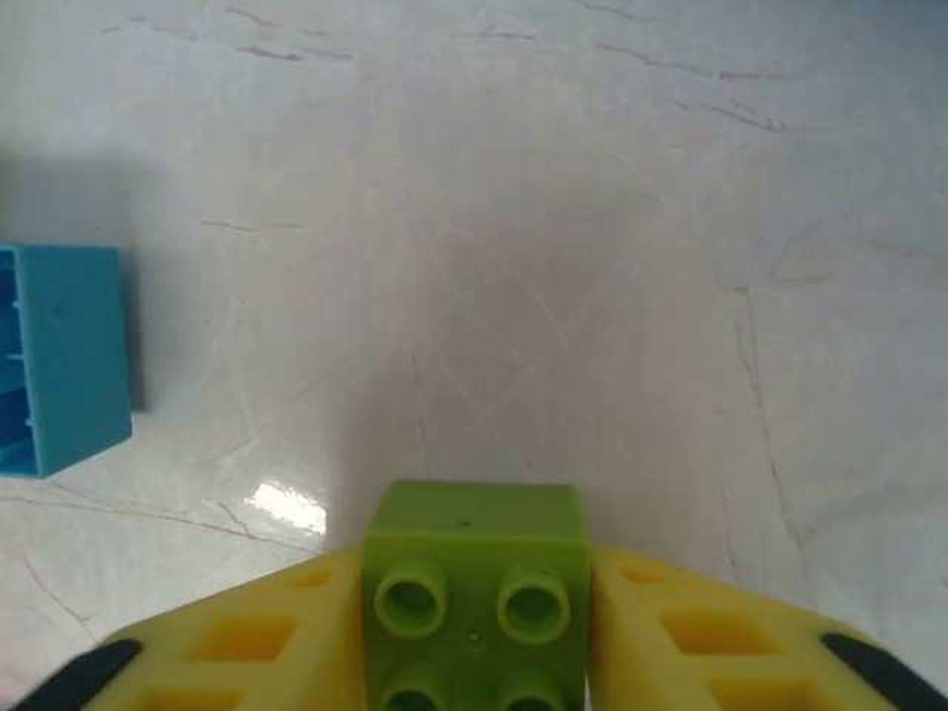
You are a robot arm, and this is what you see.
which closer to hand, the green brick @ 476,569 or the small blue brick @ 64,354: the green brick
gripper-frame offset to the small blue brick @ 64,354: 2.3 inches left / 1.4 inches up / 0.2 inches forward
